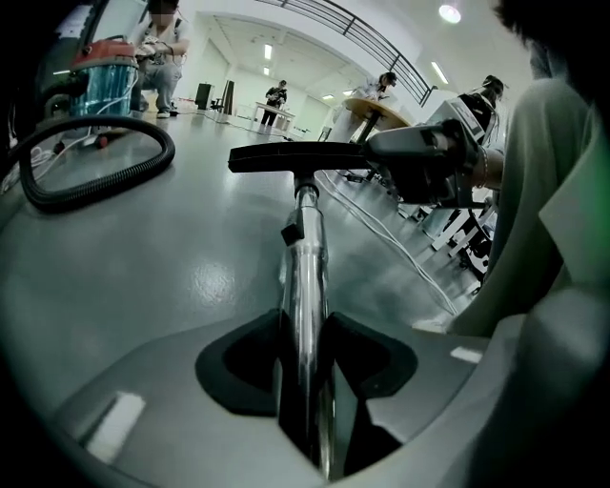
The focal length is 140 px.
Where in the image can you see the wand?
[307,256]

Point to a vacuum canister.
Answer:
[106,71]

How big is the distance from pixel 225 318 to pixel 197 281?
0.06m

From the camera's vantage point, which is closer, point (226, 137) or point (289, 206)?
point (289, 206)

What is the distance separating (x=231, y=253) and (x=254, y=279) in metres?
0.05

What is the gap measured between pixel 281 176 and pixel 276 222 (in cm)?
27.6

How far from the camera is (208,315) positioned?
125mm

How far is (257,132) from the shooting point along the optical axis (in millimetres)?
1223

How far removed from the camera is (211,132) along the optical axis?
0.66 metres

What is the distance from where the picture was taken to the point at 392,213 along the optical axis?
800 mm

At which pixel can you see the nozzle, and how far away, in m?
(294, 157), 0.163 m

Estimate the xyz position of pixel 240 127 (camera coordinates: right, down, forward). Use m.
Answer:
(-0.641, -1.189, 1.145)

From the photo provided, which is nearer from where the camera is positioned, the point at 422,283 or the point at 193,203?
the point at 193,203

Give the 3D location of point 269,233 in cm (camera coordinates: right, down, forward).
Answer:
(-6.2, -1.9, 24.9)

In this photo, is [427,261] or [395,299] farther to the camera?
[427,261]

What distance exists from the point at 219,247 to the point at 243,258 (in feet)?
0.13

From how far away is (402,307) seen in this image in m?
0.25

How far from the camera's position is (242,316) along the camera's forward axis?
141mm

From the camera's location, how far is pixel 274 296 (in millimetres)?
174

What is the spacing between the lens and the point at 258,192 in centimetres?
33.8
